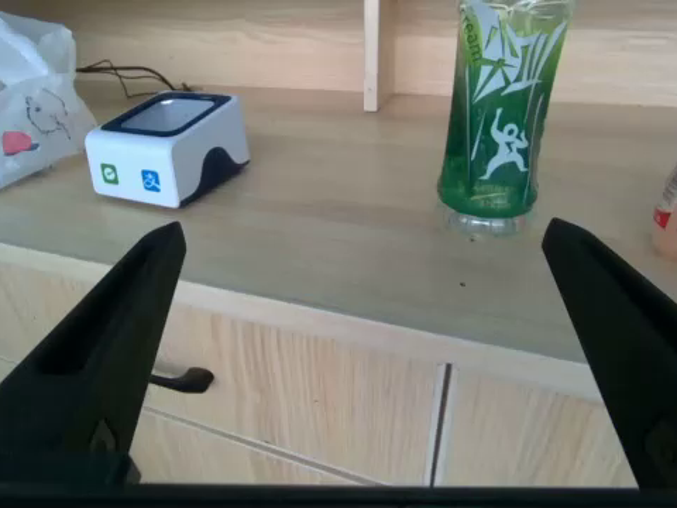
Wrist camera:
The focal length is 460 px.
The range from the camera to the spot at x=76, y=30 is 81.6 centimeters.
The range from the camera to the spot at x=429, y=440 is 28.8 centimeters.
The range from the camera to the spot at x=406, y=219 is 35.5 centimeters.
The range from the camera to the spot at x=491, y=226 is 32.1 centimeters.
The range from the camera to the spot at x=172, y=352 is 34.0 centimeters.
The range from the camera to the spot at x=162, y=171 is 36.2 centimeters.
